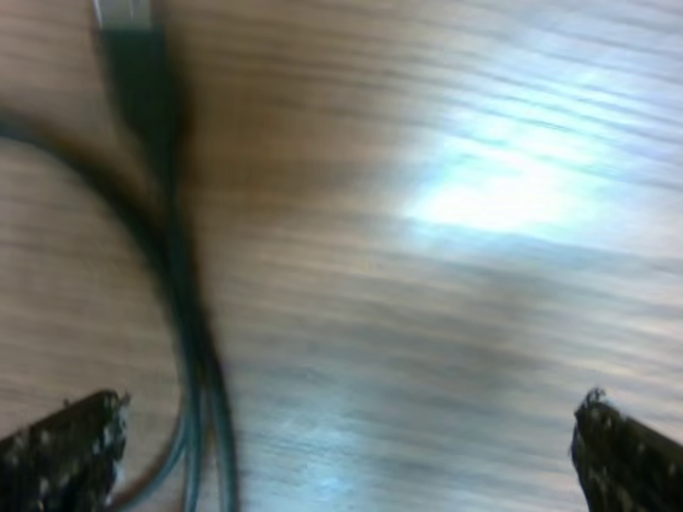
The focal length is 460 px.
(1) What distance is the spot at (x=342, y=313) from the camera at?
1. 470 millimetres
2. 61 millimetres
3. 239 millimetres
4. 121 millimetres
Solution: 4.
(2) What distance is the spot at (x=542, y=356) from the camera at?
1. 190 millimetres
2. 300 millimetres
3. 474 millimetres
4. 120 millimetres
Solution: 4.
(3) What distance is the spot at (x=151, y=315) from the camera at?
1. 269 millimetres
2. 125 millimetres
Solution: 2.
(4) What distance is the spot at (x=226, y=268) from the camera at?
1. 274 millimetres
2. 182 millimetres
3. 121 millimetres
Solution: 3.
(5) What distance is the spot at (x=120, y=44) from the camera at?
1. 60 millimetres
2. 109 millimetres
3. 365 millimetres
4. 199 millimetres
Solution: 2.
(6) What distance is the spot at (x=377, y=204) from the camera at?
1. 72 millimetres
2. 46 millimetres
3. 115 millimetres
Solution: 3.
